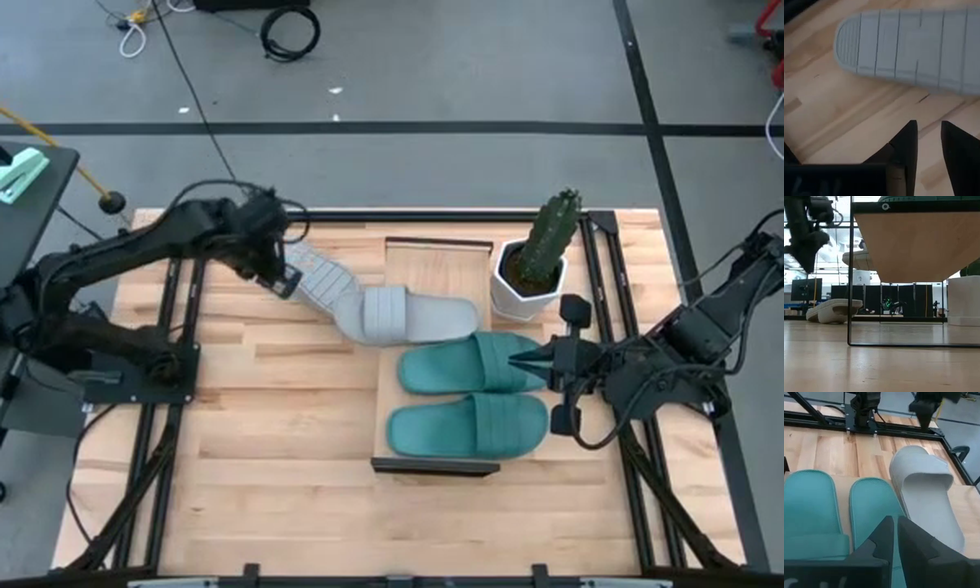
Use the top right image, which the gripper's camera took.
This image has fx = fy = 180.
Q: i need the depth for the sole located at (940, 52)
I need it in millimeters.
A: 196
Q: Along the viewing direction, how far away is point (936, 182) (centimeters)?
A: 26.3
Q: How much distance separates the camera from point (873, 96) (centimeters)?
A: 27.2
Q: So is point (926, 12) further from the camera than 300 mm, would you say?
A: No.
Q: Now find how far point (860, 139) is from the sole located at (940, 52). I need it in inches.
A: 6.8
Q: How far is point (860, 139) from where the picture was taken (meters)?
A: 0.277
